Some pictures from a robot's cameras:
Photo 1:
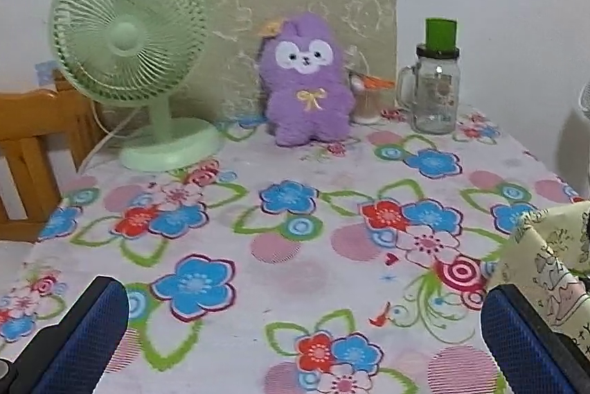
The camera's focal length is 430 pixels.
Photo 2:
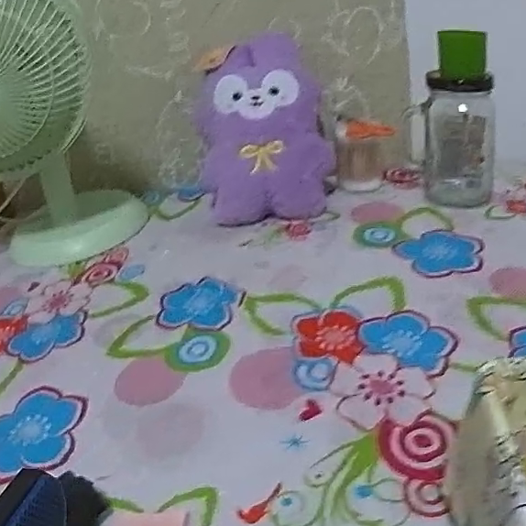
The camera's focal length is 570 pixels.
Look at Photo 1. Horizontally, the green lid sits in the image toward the right.
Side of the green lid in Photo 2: right.
